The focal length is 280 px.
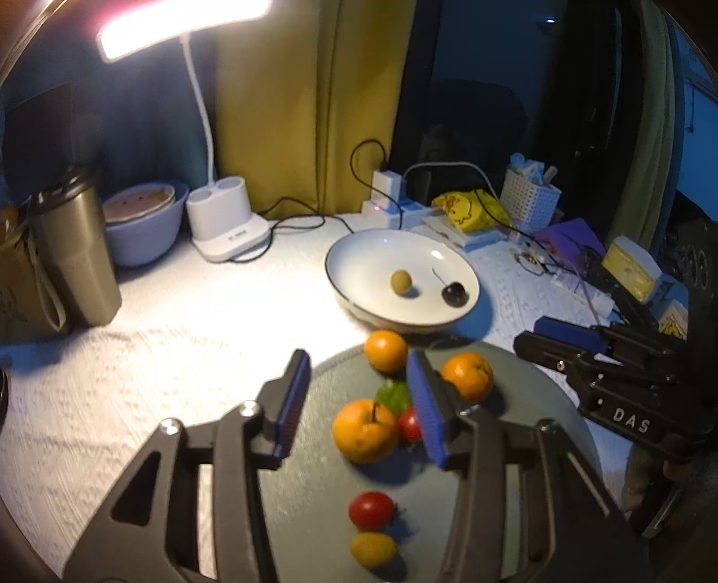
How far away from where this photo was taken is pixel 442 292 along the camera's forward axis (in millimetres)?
291

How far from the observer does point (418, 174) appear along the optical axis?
0.433 meters

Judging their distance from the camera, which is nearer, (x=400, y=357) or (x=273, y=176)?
(x=400, y=357)

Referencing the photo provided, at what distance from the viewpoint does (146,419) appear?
15.2cm

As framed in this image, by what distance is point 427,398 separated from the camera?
3.25 inches

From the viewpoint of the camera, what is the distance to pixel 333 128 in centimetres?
35.1

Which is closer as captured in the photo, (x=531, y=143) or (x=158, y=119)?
(x=158, y=119)

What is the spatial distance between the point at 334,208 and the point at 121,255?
1.109 ft

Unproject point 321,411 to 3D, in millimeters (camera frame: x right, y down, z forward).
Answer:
(-26, 91, 192)

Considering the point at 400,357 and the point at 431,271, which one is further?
the point at 431,271

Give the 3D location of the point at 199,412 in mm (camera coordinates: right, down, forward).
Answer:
(-122, 94, 171)

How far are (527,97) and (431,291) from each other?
0.665 m

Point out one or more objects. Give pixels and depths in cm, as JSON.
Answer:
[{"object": "white bowl", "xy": [359, 260], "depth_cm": 33.8}, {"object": "lit desk lamp", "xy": [227, 224], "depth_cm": 34.1}, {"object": "small brown fruit", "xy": [400, 281], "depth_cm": 29.7}, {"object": "stemmed orange", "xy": [365, 431], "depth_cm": 14.8}, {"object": "grey round tray", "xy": [323, 516], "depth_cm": 13.0}, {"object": "lilac bowl", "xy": [144, 229], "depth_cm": 24.0}]

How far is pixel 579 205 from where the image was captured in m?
0.732

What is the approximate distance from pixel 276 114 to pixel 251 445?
371 mm

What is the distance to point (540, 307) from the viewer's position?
31.7 centimetres

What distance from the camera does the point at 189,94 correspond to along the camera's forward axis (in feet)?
0.718

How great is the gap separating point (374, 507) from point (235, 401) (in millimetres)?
130
